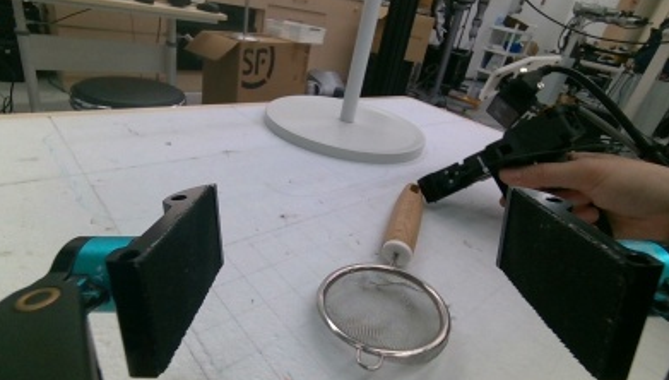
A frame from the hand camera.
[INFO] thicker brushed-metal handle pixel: Thicker brushed-metal handle not visible
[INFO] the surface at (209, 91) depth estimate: 191 cm
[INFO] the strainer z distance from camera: 21 cm
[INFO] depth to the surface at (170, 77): 187 cm
